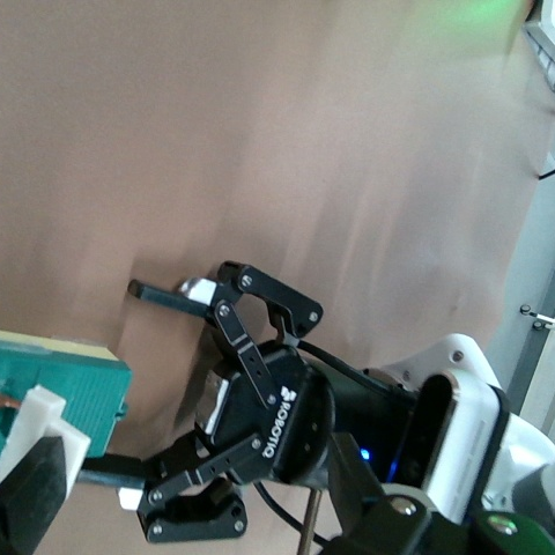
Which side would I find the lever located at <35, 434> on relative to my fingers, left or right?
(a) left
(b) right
a
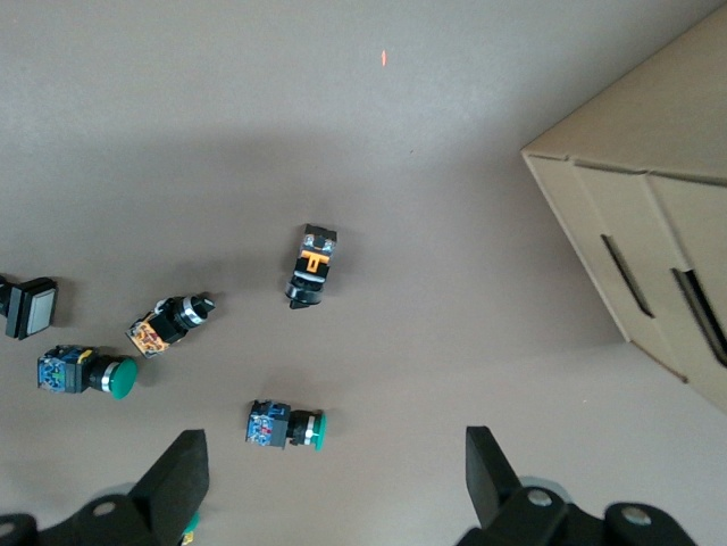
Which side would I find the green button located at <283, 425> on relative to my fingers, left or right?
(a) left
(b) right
a
